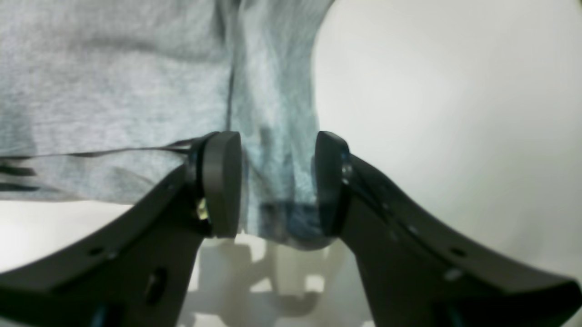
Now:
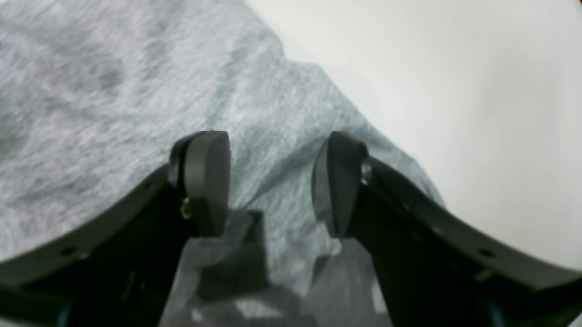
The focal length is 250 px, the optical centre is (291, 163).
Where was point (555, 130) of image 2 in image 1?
out of view
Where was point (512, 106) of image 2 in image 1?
out of view
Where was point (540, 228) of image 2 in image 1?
[374, 44]
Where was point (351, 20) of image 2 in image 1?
out of view
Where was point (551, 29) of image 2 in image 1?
out of view
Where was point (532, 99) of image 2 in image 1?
out of view
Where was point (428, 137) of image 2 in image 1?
out of view
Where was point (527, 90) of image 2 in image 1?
out of view
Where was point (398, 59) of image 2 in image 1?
out of view
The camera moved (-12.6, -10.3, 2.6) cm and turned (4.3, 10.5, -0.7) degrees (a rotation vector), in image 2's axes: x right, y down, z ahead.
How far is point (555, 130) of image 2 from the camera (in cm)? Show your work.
In image 1: out of view, so can't triangulate
Depth: about 15.8 cm
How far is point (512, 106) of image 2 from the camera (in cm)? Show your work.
In image 1: out of view, so can't triangulate
Depth: about 15.2 cm
